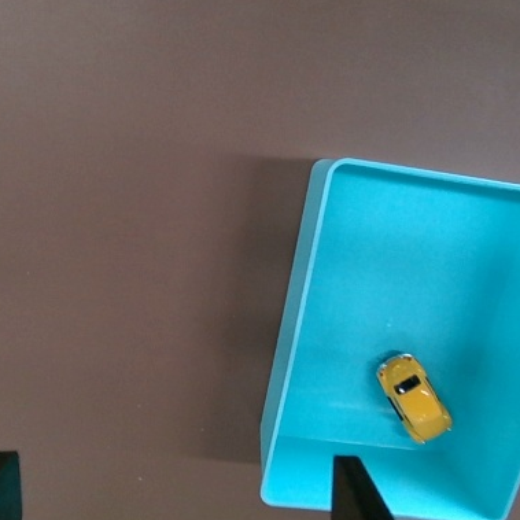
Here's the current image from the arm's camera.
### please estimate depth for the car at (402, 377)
Around 531 millimetres.

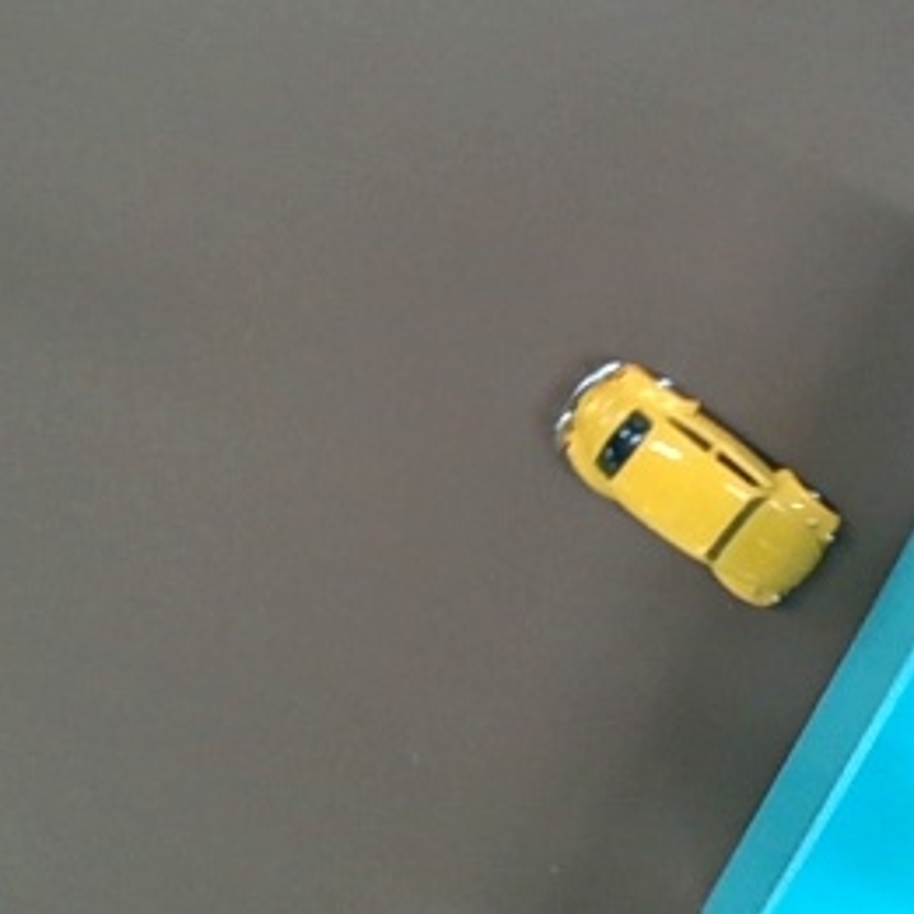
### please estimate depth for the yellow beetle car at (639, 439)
Around 468 millimetres.

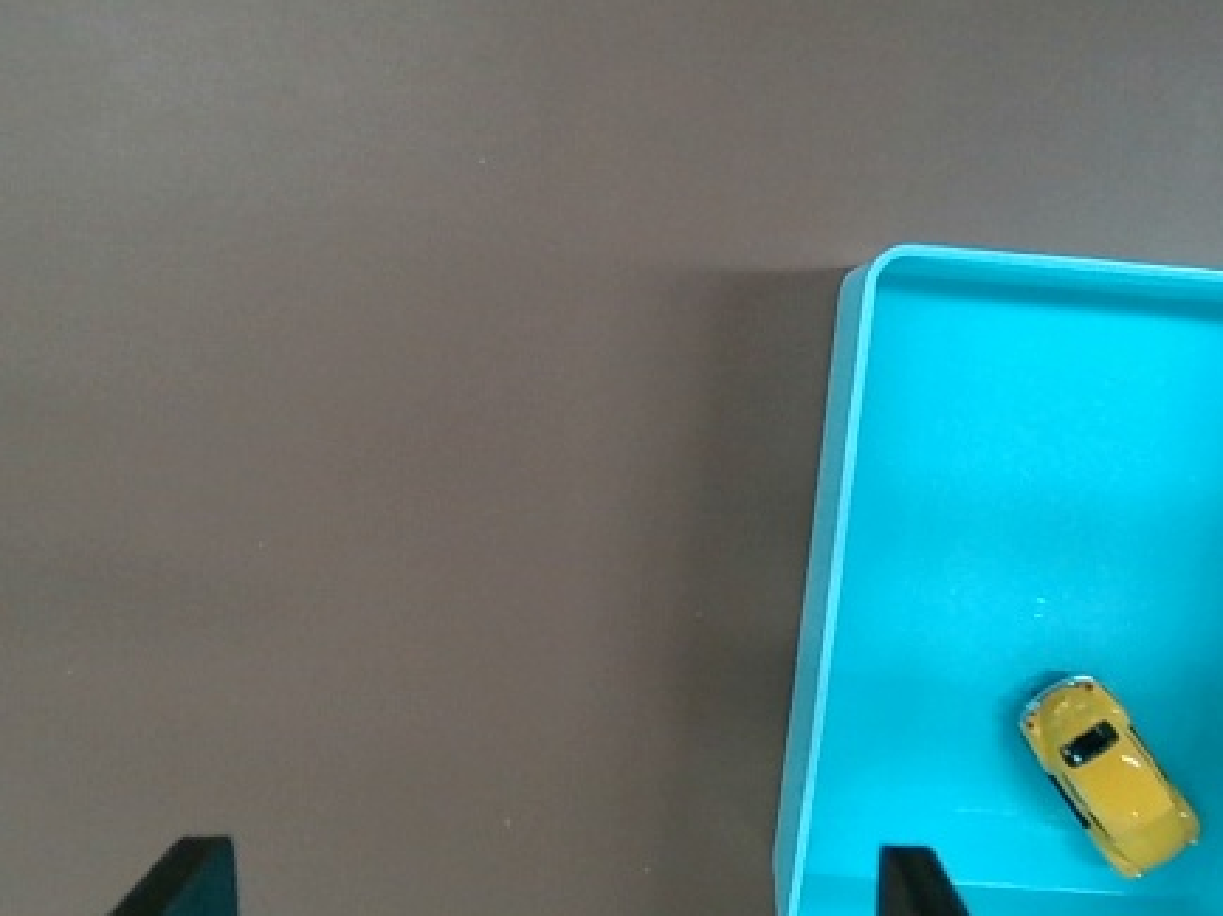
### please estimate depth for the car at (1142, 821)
Around 495 millimetres.

